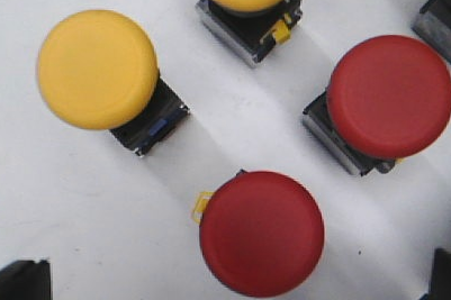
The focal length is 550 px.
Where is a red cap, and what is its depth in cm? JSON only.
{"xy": [390, 93], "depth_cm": 17.1}
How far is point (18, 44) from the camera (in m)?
0.251
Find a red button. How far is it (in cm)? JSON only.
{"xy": [260, 228], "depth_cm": 17.0}
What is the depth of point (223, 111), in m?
0.246
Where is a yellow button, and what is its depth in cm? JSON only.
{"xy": [98, 73], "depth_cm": 17.1}
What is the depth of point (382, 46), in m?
0.173
